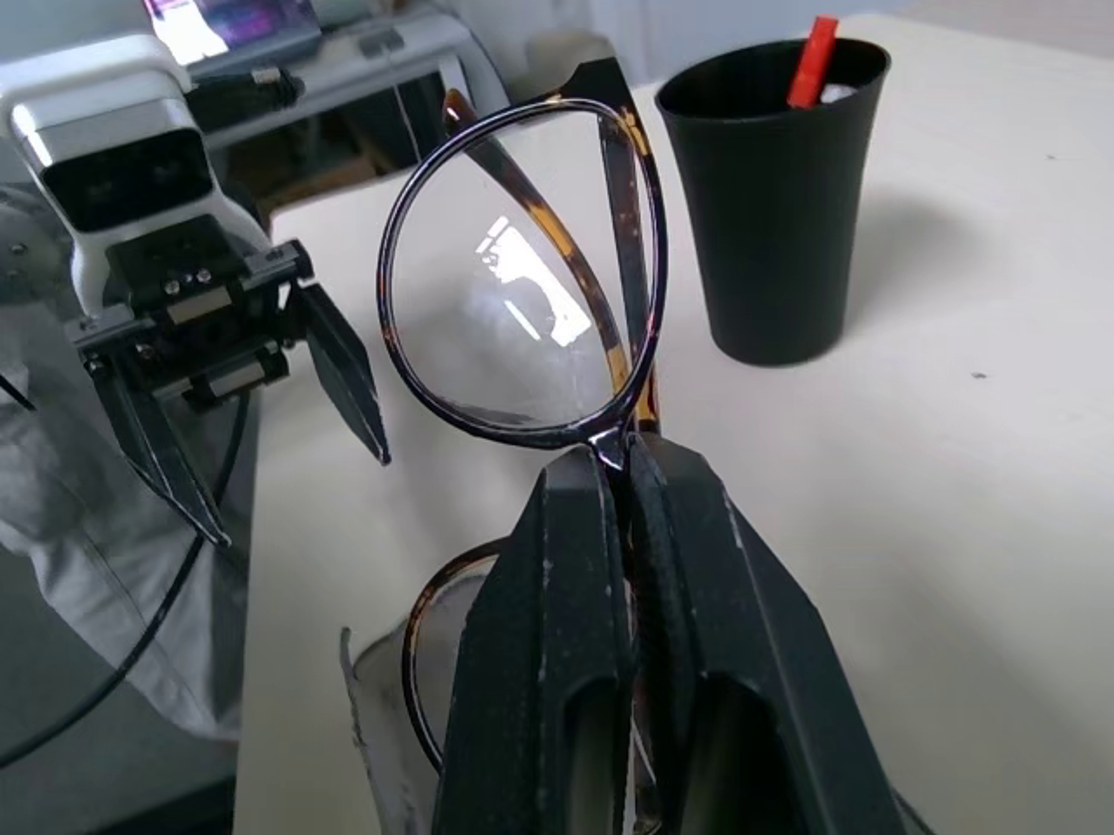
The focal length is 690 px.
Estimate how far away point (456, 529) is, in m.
0.271
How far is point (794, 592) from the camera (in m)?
0.068
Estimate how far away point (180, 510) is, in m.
0.176
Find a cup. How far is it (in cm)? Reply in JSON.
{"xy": [778, 313], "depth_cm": 28.7}
